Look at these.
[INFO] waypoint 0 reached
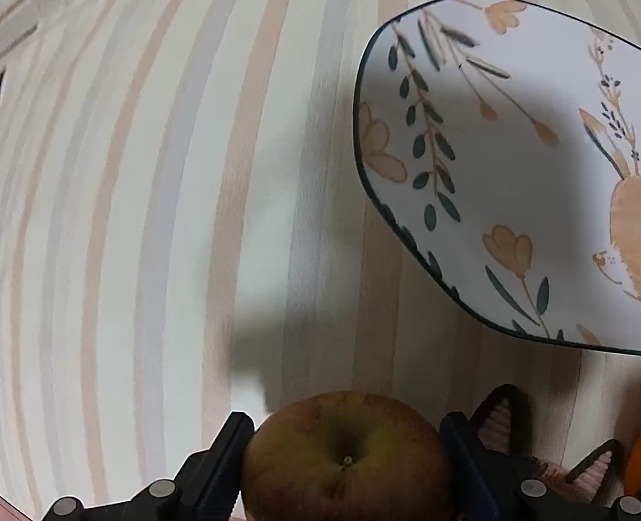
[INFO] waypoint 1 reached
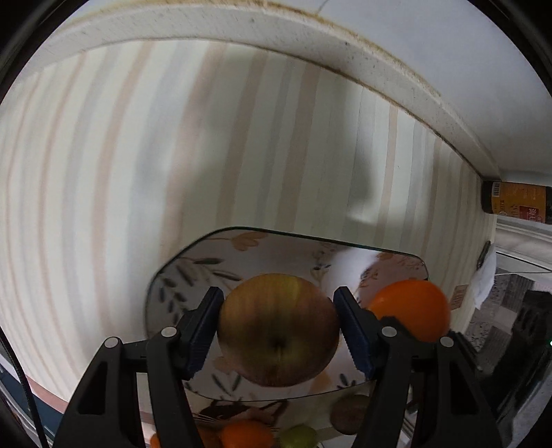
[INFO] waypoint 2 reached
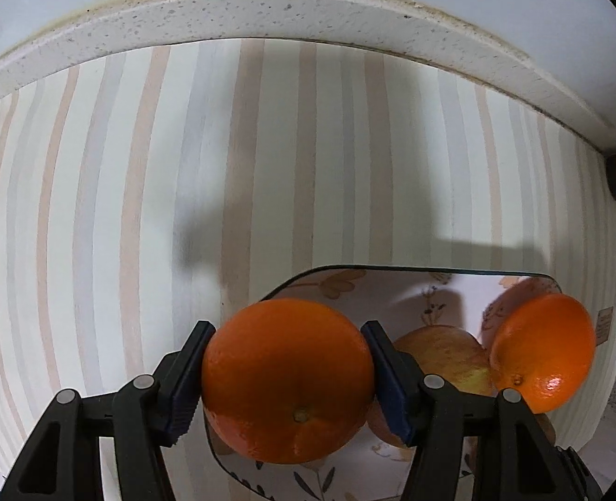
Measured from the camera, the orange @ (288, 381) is 7.9 cm away.
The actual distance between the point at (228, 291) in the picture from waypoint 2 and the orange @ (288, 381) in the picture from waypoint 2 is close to 8.0 cm.
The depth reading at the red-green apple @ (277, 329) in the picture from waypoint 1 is 8.2 cm.
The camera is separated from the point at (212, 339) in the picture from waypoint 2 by 9.0 cm.
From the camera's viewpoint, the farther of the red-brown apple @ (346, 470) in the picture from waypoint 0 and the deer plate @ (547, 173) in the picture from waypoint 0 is the deer plate.
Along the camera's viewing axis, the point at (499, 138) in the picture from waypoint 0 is 12.7 cm out.
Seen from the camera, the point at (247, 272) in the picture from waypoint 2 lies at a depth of 14.9 cm.
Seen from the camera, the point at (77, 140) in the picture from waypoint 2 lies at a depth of 13.2 cm.
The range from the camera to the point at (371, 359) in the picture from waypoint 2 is 9.6 cm.
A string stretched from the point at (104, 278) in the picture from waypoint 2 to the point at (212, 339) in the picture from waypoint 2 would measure 10.1 cm.
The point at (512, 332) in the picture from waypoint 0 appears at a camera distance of 9.6 cm.
